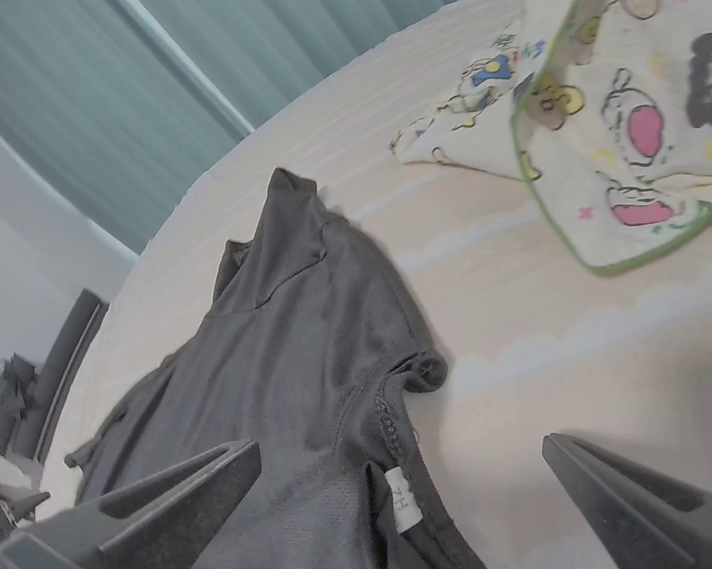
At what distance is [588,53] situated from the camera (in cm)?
11.4

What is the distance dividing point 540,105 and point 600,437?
6.36 inches

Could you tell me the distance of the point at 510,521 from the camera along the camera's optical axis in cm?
8.2

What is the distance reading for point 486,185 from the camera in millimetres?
180

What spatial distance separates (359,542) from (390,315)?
0.10 meters

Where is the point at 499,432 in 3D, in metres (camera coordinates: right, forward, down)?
(0.053, 0.103, 0.056)

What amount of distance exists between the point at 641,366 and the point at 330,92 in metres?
0.85

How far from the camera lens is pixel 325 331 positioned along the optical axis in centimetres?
18.2

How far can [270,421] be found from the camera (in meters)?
0.17

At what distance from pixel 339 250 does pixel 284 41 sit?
1437 millimetres

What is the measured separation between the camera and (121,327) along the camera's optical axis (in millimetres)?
664

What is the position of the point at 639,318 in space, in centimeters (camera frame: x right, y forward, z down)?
(10.6, 8.9, 1.3)

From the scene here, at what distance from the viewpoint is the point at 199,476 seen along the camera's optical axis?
0.214ft

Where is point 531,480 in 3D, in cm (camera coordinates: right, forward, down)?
(5.9, 8.6, 6.8)

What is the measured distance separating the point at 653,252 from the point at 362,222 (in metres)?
0.19

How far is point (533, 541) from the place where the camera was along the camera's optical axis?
0.243 feet

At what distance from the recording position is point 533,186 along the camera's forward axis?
12.2 cm

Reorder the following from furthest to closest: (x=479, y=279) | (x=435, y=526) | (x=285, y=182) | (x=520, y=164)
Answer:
(x=285, y=182)
(x=479, y=279)
(x=520, y=164)
(x=435, y=526)

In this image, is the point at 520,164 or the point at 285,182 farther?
the point at 285,182

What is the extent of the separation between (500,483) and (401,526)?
0.04 metres

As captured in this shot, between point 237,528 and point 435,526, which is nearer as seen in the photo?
point 435,526

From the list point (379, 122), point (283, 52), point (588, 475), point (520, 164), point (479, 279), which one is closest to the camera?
point (588, 475)

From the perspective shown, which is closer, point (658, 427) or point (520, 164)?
point (658, 427)
